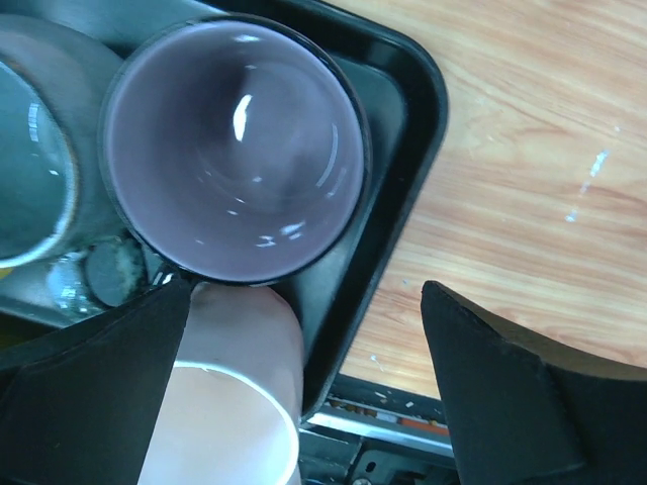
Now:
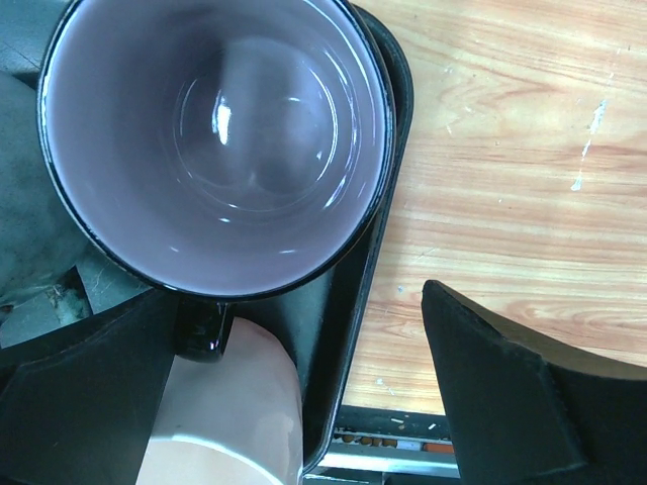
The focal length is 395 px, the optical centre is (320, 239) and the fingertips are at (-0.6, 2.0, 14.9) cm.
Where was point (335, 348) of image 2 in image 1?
[342, 323]
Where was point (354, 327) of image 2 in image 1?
[361, 308]
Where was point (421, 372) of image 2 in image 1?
[410, 355]
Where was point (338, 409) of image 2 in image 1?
[335, 375]
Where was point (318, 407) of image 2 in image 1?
[318, 373]
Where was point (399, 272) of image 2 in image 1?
[407, 267]
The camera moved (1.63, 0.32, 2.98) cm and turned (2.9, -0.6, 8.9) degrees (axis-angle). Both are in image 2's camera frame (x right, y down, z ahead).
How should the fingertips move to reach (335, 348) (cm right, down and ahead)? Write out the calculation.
In image 1: (342, 323)
Lens distortion: small
With the camera's turn undone = (342, 323) rotated by (-2.9, 0.6, -8.9) degrees = (361, 339)
Disparity in x = 361 - 335 = 26 px
Pixels from centre = 361 - 320 = 41 px
Depth = (focal length * move right - pixels from centre * move ahead) / disparity = (395 * 1.63 - 41 * 2.98) / 26 = (643.85 - 122.18) / 26 = 521.67 / 26 = 20.1 cm
Right of the camera = (x - centre x) * depth / focal length = (335 - 320) * 20.1 / 395 = 0.8 cm
Down from the camera = (y - centre y) * depth / focal length = (348 - 239) * 20.1 / 395 = 5.5 cm
Offset = (right, down, depth) - fingertips = (0.8, 5.5, 20.1) - (-0.6, 2.0, 14.9) = (1.4, 3.5, 5.2) cm
Would closing now pinch that exact spot? no
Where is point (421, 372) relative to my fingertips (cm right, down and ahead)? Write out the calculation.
In image 1: (410, 355)
Lens distortion: small
With the camera's turn undone = (410, 355) rotated by (-2.9, 0.6, -8.9) degrees = (435, 361)
Disparity in x = 435 - 421 = 14 px
Pixels from centre = 435 - 320 = 115 px
Depth = (focal length * move right - pixels from centre * move ahead) / disparity = (395 * 1.63 - 115 * 2.98) / 14 = (643.85 - 342.7) / 14 = 301.15 / 14 = 21.5 cm
Right of the camera = (x - centre x) * depth / focal length = (421 - 320) * 21.5 / 395 = 5.5 cm
Down from the camera = (y - centre y) * depth / focal length = (372 - 239) * 21.5 / 395 = 7.2 cm
Offset = (right, down, depth) - fingertips = (5.5, 7.2, 21.5) - (-0.6, 2.0, 14.9) = (6.1, 5.2, 6.6) cm
Would closing now pinch that exact spot? no
